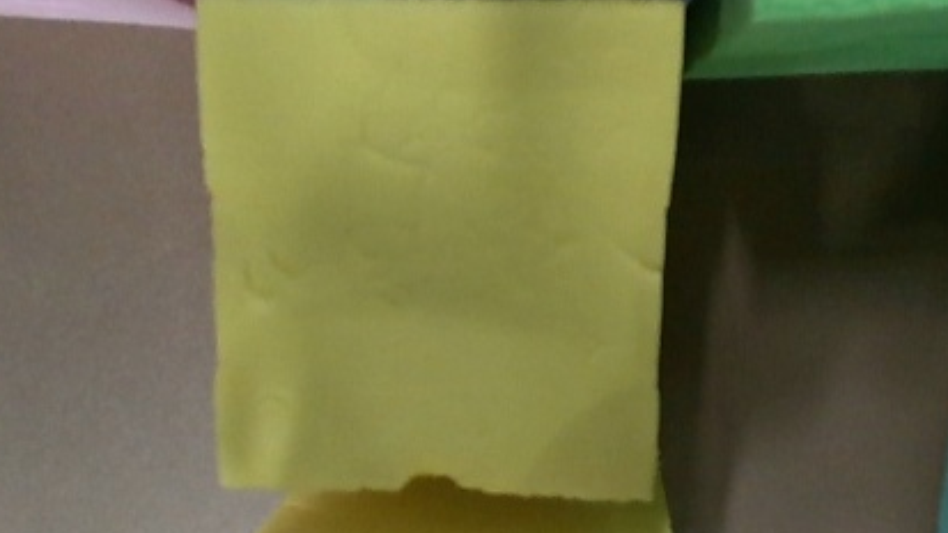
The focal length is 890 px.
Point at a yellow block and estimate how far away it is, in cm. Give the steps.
Position in the image: (439, 171)
Edge pixels: (217, 243), (662, 247)
Apparent size = √((662 − 217)² + (247 − 243)²) = 445 px
Real size ≈ 5.5 cm
Depth = focal length × real size ÷ apparent size = 890 × 5.5 ÷ 445 = 11.0 cm
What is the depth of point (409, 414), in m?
0.113
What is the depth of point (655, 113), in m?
0.104
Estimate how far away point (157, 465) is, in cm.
18.0
